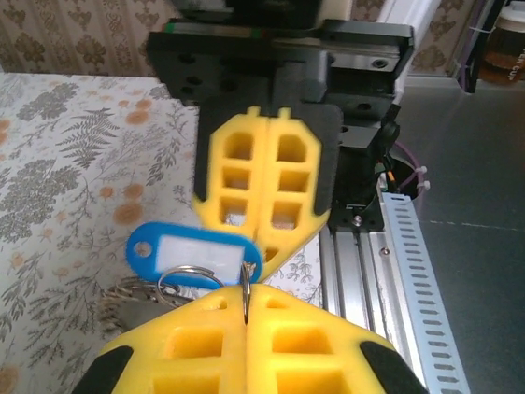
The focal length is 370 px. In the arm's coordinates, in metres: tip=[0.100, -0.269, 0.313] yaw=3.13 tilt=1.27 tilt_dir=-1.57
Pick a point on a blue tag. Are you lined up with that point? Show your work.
Blue tag: at (193, 249)
Spot straight below the gripper: below the image
Error right in the image: about -0.017 m
Error up in the image: about 0.028 m
Image right, in the arm's axes = (cos(yaw), sin(yaw)) = (cos(3.13), sin(3.13)) = (-1.000, 0.012)
Image up, in the arm's axes = (-sin(yaw), cos(yaw)) = (-0.012, -1.000)
Move = error right * image right + error up * image up = -0.017 * (-1.000, 0.012) + 0.028 * (-0.012, -1.000) = (0.017, -0.028) m
New position = tip + move = (0.100, -0.269) + (0.017, -0.028) = (0.117, -0.297) m
Length of the move = sqrt(0.017^2 + (-0.028)^2) = 0.033 m
Lined up (within 0.02 m)? 0.033 >= 0.02, so no
